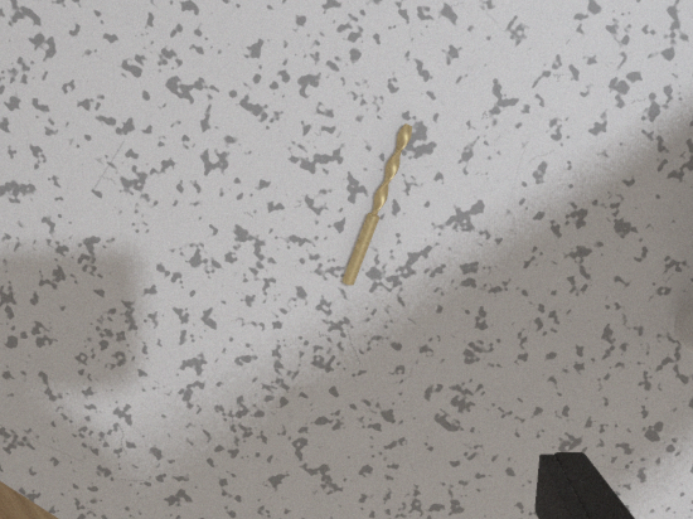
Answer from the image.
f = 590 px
3D distance between the point at [256, 58] and the point at [621, 182]: 143 millimetres
camera depth of the point at [659, 310]: 227 millimetres
the point at [269, 456] depth from viewpoint: 251 millimetres
